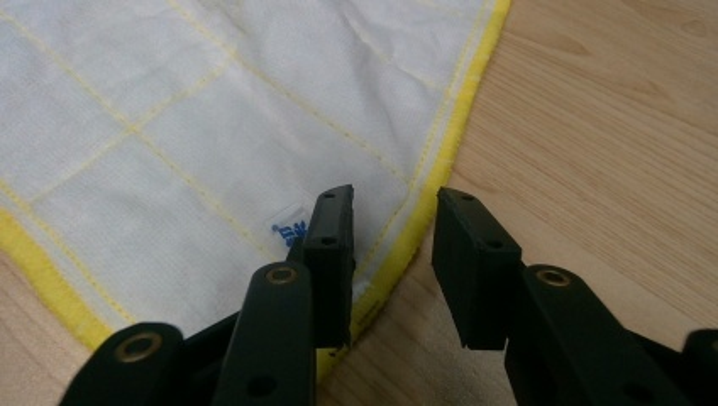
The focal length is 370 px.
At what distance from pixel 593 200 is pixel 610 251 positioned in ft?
0.062

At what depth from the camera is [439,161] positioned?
0.130m

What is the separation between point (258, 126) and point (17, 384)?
0.308 feet

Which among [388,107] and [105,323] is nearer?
[105,323]

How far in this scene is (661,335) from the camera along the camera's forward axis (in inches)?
4.36

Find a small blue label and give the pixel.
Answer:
[292, 227]

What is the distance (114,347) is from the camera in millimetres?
55

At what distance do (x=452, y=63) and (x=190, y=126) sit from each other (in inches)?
4.16

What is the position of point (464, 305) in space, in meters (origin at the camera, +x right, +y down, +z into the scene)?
(0.022, 0.021, 0.076)

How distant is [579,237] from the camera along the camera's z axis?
0.403 feet

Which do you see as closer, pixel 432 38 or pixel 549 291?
pixel 549 291

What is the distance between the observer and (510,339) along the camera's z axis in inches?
2.86

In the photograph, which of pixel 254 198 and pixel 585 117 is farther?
pixel 585 117

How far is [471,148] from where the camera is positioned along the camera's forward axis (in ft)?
0.442

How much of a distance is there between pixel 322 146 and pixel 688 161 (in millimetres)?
143

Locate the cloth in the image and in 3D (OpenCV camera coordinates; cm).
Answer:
(170, 109), at (-6.6, -3.3, 12.8)

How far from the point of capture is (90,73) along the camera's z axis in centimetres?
13.1

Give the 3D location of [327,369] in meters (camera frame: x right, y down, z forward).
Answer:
(-0.008, 0.044, 0.097)

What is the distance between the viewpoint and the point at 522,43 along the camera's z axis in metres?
0.164
